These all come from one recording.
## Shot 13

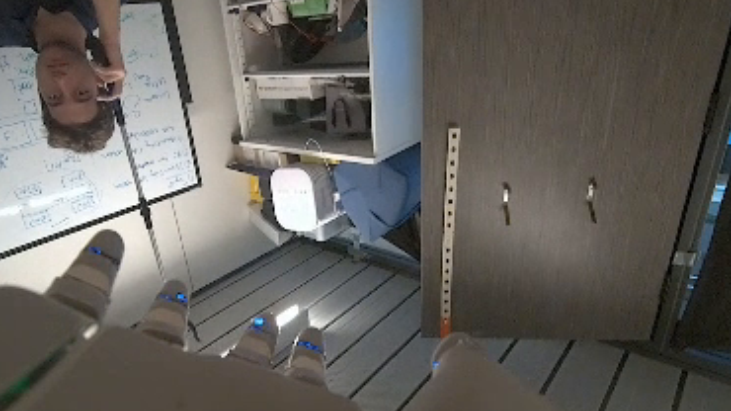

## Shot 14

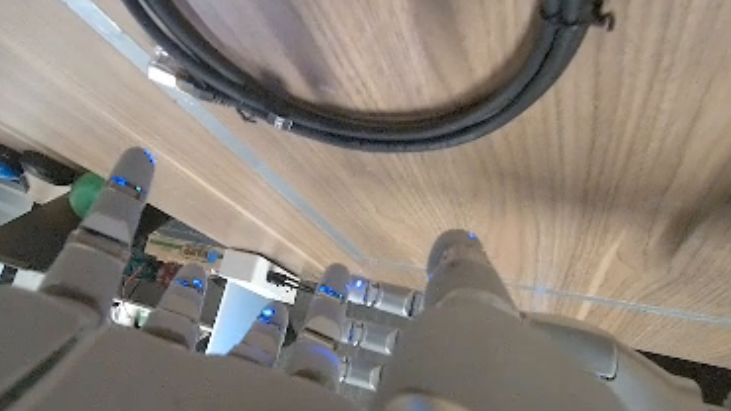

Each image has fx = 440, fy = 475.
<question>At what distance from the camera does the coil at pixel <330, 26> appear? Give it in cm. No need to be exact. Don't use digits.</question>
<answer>twenty centimetres</answer>
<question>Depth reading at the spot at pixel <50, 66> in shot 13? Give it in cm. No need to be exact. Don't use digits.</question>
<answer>one hundred thirty-one centimetres</answer>
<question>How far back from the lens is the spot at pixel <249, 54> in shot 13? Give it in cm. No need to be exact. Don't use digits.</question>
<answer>two hundred forty-four centimetres</answer>
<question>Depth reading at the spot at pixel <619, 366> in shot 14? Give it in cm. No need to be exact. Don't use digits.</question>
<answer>twenty-three centimetres</answer>
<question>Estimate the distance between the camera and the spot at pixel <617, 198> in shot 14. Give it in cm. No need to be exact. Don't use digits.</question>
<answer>twenty-eight centimetres</answer>
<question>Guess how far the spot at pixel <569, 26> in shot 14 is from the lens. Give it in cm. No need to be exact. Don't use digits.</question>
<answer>sixteen centimetres</answer>
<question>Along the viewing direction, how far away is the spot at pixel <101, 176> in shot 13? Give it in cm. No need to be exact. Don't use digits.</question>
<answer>two hundred twenty centimetres</answer>
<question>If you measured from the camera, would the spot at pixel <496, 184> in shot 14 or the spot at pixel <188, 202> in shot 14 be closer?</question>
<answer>the spot at pixel <496, 184> in shot 14</answer>
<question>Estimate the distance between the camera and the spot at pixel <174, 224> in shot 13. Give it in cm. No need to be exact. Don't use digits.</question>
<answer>two hundred fifty-seven centimetres</answer>
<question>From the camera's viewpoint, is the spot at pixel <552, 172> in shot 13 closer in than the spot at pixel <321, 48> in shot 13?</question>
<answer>yes</answer>
